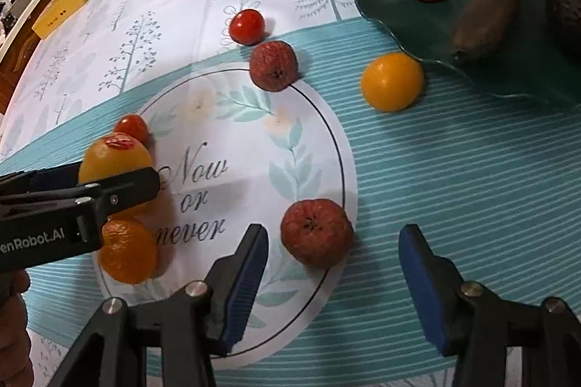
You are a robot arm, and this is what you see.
Q1. Would nudging the small yellow-orange fruit at x=392, y=82 leftward in the camera's view give it more room from the blackened banana at x=487, y=4?
A) yes B) no
A1. A

Q2. Moving the small yellow-orange fruit at x=392, y=82 only sideways to close the gap with the blackened banana at x=487, y=4, does it go left or right?
A) right B) left
A2. A

